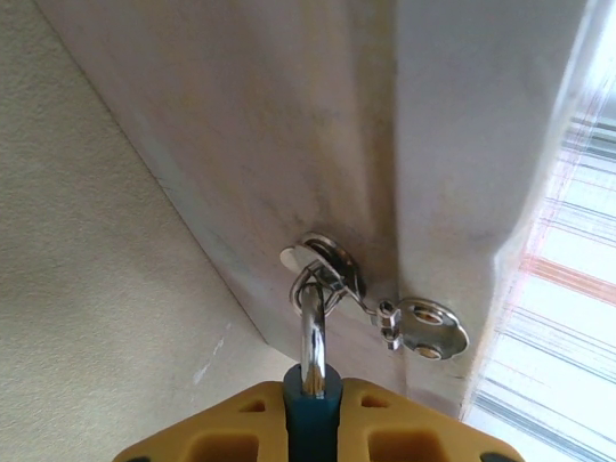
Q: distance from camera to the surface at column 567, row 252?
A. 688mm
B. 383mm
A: A
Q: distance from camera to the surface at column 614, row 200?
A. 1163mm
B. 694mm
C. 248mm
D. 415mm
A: B
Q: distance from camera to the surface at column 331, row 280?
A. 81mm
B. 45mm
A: A
